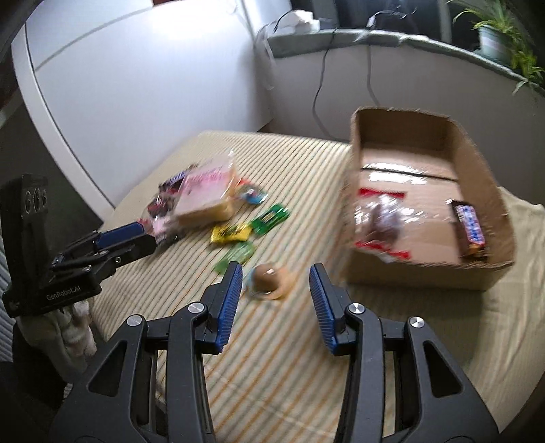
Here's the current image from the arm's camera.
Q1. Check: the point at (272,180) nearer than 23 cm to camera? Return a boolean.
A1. False

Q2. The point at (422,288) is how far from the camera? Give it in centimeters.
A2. 15.1 cm.

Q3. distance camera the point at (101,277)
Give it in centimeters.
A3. 10.9 cm.

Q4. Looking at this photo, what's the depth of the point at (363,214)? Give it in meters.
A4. 0.191 m.

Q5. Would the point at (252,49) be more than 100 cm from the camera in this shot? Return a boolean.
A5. False

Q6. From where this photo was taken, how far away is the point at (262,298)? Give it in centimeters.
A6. 18.7 cm.

